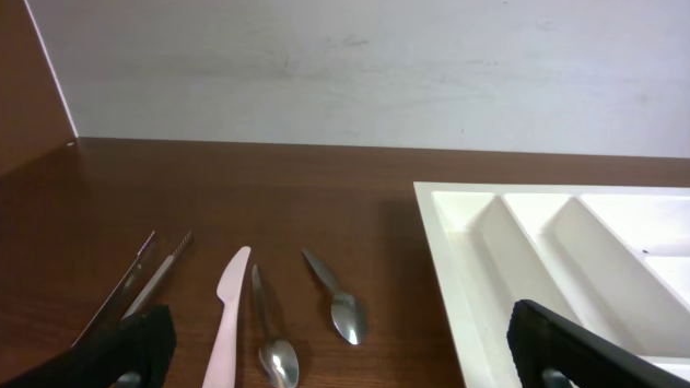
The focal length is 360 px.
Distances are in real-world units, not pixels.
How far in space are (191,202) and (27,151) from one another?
325mm

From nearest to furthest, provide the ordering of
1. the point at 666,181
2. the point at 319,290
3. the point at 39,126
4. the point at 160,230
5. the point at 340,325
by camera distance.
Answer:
1. the point at 340,325
2. the point at 319,290
3. the point at 160,230
4. the point at 666,181
5. the point at 39,126

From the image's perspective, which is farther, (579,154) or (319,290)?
(579,154)

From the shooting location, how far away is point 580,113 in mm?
566

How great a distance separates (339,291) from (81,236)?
304 millimetres

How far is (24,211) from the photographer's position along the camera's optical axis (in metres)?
0.44

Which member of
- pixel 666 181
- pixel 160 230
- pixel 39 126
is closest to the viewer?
pixel 160 230

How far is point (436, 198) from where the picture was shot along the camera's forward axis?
1.300 feet

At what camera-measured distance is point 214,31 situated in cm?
54.2

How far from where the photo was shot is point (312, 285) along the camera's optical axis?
33.5 centimetres

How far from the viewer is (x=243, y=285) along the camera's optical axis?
13.15 inches

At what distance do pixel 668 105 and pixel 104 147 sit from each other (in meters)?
0.93

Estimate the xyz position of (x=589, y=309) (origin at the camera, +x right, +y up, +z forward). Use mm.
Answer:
(218, -103, 312)

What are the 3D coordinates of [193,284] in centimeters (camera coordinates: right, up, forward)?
(-14.4, -8.6, 33.5)

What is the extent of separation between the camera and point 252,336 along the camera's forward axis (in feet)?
0.94

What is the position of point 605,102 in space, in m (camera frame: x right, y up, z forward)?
(0.410, 0.145, 0.554)

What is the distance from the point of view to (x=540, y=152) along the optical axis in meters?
0.60

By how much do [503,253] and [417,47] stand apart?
1.101ft

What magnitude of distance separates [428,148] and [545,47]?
0.740 feet

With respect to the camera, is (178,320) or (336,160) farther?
(336,160)

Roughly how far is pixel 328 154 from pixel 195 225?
253 mm

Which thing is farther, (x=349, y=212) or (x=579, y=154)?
(x=579, y=154)

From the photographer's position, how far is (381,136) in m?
0.61
